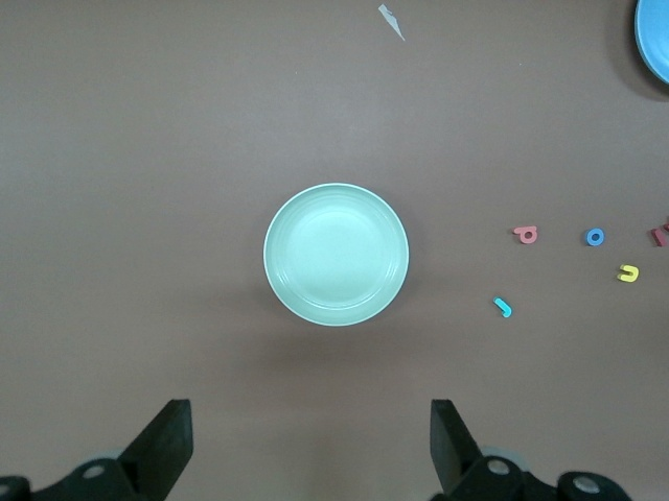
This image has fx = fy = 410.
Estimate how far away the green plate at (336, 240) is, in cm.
55.7
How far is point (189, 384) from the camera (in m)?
0.60
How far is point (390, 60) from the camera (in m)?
0.54
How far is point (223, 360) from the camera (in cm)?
60.0
